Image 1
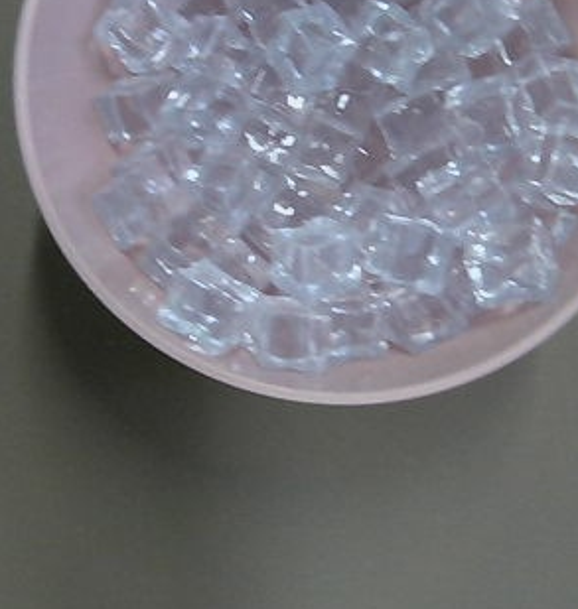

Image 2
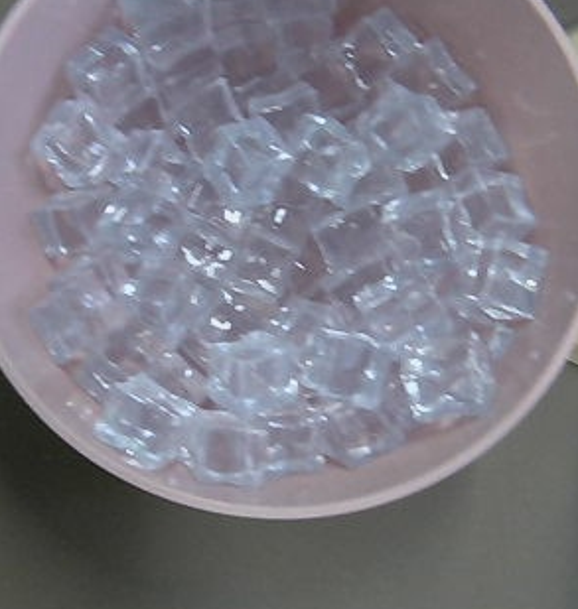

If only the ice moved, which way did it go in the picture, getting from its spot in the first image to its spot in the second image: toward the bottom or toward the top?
toward the bottom
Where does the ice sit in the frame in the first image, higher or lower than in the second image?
higher
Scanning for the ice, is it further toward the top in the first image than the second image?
yes
